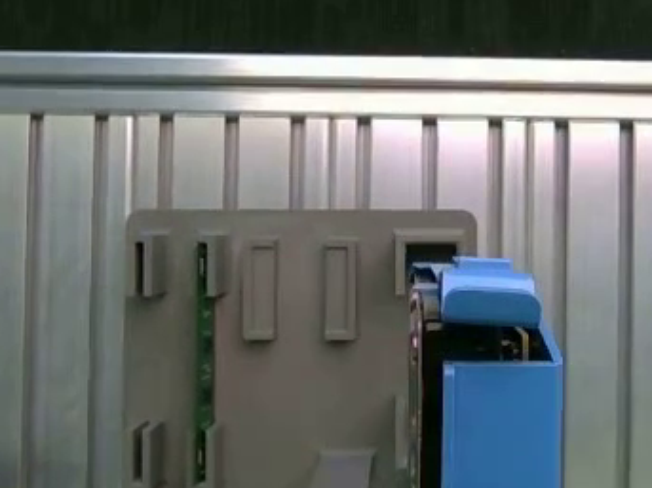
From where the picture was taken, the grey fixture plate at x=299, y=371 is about forty-five centimetres away.
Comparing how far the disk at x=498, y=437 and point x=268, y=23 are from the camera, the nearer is the disk at x=498, y=437.
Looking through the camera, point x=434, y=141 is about forty-five centimetres away.
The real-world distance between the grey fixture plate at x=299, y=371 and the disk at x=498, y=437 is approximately thirty-four centimetres.
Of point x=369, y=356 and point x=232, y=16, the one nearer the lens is point x=369, y=356.
